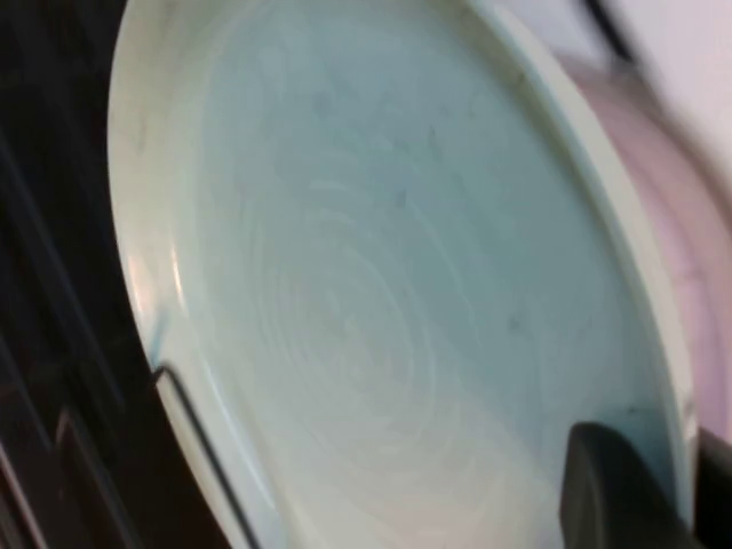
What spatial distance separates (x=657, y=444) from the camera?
0.366ft

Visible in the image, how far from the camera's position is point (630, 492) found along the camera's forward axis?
0.295ft

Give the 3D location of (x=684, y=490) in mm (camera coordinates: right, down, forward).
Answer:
(48, 31, 102)

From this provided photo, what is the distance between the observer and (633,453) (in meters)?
0.100

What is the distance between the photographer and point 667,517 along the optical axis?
85mm

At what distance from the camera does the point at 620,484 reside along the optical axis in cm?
9.2

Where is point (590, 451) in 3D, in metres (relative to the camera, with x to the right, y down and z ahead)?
(0.034, 0.025, 0.102)

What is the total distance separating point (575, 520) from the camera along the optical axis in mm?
108

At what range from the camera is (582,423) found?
0.113 metres

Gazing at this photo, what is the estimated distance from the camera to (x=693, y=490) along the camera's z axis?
10.1 cm

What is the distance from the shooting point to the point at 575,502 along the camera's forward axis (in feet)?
0.357
